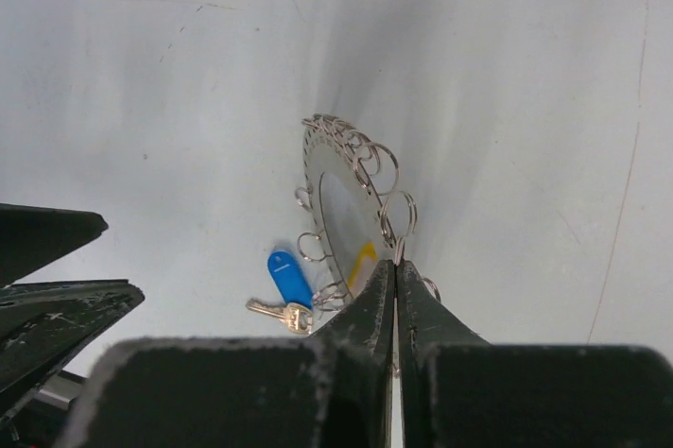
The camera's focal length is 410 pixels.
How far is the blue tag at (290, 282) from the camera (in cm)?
29.4
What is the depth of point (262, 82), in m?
0.28
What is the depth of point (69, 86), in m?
0.31
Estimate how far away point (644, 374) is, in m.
0.03
